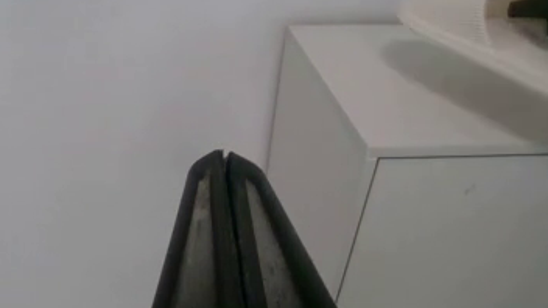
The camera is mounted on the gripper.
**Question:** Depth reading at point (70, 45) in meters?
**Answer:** 0.483 m

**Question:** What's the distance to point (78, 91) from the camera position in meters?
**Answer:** 0.507 m

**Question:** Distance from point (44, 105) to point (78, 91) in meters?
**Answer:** 0.040 m

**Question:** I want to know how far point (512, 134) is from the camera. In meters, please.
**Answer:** 0.364 m

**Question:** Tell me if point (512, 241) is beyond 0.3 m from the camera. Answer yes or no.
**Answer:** Yes

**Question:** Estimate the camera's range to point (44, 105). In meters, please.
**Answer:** 0.504 m

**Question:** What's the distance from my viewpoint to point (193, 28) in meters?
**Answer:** 0.509 m

